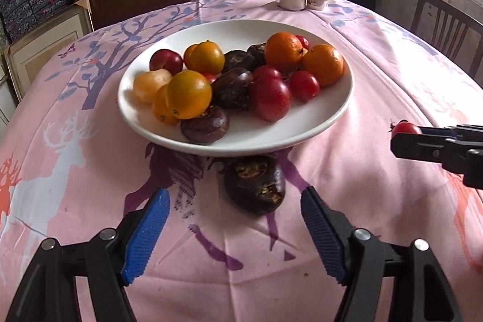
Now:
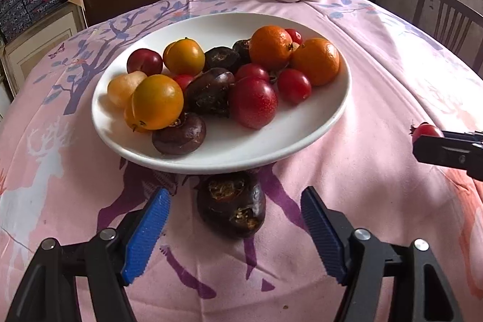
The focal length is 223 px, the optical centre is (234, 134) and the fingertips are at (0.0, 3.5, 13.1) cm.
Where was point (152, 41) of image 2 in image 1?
[172, 43]
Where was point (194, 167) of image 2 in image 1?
[226, 148]
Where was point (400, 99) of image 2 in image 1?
[397, 99]
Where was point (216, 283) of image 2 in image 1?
[242, 255]
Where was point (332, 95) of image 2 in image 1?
[337, 94]
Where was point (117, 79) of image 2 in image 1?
[144, 75]
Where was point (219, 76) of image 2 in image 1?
[241, 75]
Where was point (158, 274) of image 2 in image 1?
[187, 251]
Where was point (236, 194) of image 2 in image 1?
[260, 173]
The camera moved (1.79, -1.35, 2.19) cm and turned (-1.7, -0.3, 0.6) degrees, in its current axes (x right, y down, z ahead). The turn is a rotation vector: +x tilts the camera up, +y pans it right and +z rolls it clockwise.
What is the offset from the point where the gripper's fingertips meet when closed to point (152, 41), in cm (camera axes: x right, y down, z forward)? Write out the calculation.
In image 1: (172, 43)
Lens distortion: too large to triangulate
Depth: about 26.1 cm
Right of the camera: about -10.8 cm
Down from the camera: about -12.2 cm
From the fingertips = (right, down, depth) - fingertips = (-10.8, -12.2, 26.1) - (0.0, 3.5, 13.1) = (-10.8, -15.7, 13.0) cm
If I closed now, would that point be between the fingertips? no
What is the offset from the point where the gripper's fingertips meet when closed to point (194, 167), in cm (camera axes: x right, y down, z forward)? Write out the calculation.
In image 1: (226, 148)
Lens distortion: small
Corrected for the turn = (226, 148) rotated by (1.7, 0.3, -0.6) degrees = (227, 141)
Shift in x = 227 - 194 = 33 px
Pixels from centre = 227 - 234 = -7 px
Depth = (focal length * move right - pixels from centre * move ahead) / shift = (223 * 1.79 - (-7) * 2.19) / 33 = (399.17 - (-15.33)) / 33 = 414.5 / 33 = 12.6 cm
Right of the camera = (x - centre x) * depth / focal length = (194 - 234) * 12.6 / 223 = -2.3 cm
Down from the camera = (y - centre y) * depth / focal length = (167 - 134) * 12.6 / 223 = 1.9 cm
From the fingertips = (right, down, depth) - fingertips = (-2.3, 1.9, 12.6) - (0.0, 3.5, 13.1) = (-2.3, -1.6, -0.5) cm
If I closed now, would that point be between the fingertips? maybe
